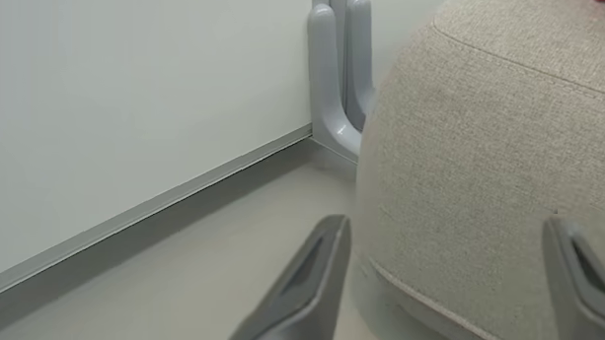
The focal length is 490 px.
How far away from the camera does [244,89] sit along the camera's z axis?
589mm

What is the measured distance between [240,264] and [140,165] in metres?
0.150

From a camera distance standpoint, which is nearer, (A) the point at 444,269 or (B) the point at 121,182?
(A) the point at 444,269

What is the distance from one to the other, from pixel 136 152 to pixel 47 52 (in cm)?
12.4

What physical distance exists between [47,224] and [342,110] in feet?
1.178

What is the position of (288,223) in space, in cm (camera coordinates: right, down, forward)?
(-1.5, 6.8, 63.7)

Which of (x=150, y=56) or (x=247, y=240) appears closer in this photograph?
(x=150, y=56)

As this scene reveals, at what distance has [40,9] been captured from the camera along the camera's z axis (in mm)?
422

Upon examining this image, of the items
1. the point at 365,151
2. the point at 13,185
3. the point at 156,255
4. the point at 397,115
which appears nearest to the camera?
the point at 397,115

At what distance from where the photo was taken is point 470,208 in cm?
31.6

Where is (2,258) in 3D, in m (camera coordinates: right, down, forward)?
(-0.256, 0.079, 0.486)

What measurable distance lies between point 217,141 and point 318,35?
17.5 cm

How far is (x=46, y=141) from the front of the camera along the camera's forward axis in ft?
1.537

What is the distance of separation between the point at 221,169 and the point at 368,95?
0.786 feet

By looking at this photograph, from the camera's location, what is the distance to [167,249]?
1.993 ft

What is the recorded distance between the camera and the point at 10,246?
48.6 cm

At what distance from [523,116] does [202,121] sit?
0.375 m

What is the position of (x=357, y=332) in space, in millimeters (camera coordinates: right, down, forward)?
(56, 170, 497)

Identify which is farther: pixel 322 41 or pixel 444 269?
pixel 322 41

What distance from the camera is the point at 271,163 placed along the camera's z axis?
29.13 inches

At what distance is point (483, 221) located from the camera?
31.2 cm

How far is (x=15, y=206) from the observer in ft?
1.557

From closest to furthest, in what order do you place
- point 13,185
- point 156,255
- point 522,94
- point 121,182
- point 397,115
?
point 522,94 → point 397,115 → point 13,185 → point 121,182 → point 156,255
